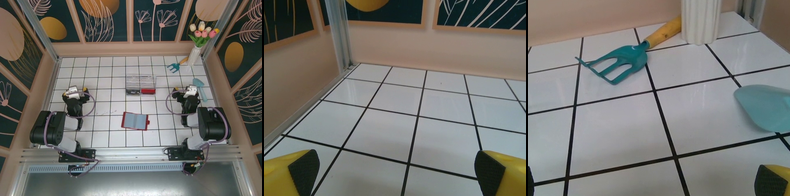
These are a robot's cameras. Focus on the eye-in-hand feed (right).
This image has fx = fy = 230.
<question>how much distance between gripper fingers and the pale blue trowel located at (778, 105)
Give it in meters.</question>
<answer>0.174 meters, roughly.</answer>
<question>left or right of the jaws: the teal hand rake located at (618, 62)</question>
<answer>Left, I think.</answer>
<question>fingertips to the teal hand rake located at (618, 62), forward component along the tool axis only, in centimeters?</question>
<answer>Around 25.6 centimeters to go.</answer>
